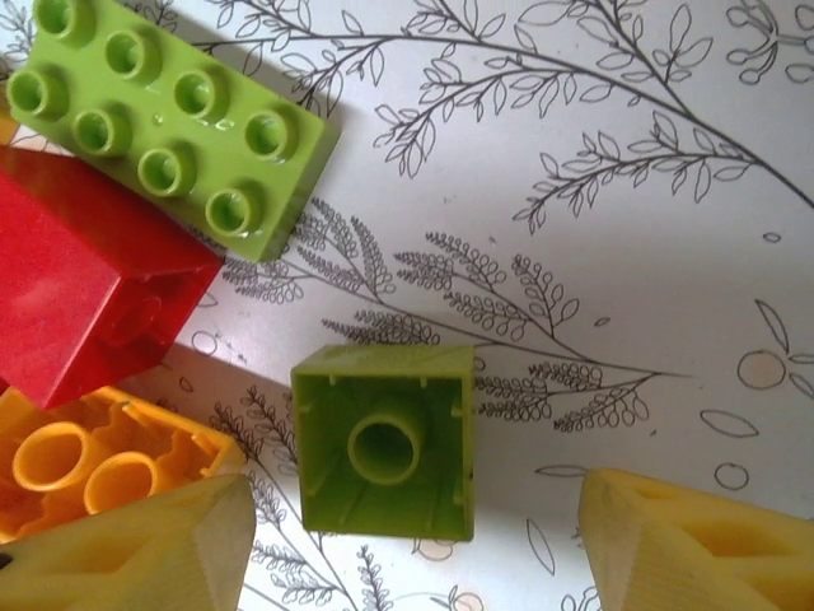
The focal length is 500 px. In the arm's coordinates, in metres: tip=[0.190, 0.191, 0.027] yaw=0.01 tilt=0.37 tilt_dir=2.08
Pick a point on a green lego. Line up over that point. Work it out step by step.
Green lego: pixel (387, 441)
Going straight down, the gripper lands at: (417, 494)
Offset right in the image ~ -0.008 m
Offset up in the image ~ 0.007 m
Image right, in the arm's axes = (cos(yaw), sin(yaw)) = (cos(0.01), sin(0.01)) = (1.000, 0.010)
Image up, in the arm's axes = (-sin(yaw), cos(yaw)) = (-0.010, 1.000)
Move = offset right * image right + offset up * image up = -0.008 * (1.000, 0.010) + 0.007 * (-0.010, 1.000) = (-0.008, 0.007) m
Target = tip + move = (0.190, 0.191) + (-0.008, 0.007) = (0.182, 0.198) m
Distance to move = sqrt((-0.008)**2 + 0.007**2) = 0.011 m
Lined up before moving (within 0.02 m)? 0.011 < 0.02, so yes
